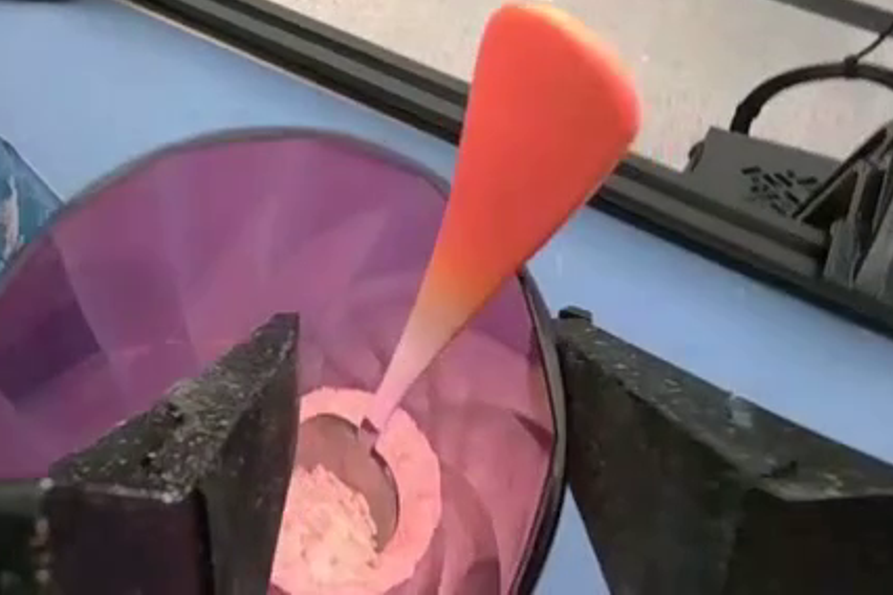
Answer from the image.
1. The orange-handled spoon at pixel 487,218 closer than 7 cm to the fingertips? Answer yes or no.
yes
